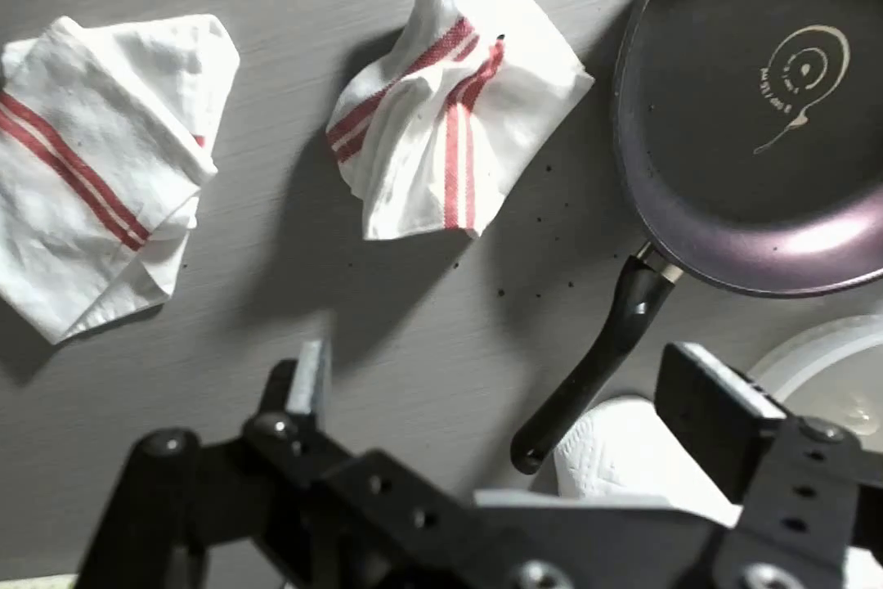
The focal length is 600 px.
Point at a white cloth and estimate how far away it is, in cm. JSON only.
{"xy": [449, 113], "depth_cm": 39.4}
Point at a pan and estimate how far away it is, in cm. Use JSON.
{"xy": [758, 101], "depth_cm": 43.6}
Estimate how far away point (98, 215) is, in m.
0.438
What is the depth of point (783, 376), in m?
0.490
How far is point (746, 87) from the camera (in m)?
0.433
